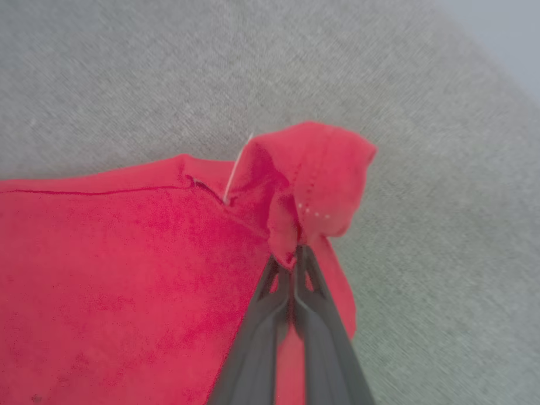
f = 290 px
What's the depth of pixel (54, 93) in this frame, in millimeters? approximately 181 millimeters
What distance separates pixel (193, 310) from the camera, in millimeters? approximately 161 millimeters
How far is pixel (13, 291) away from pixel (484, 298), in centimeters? approximately 27.6 centimeters
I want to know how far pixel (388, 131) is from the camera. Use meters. approximately 0.184 meters
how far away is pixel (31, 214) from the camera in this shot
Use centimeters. approximately 16.3 centimeters
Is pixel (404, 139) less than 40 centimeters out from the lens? yes
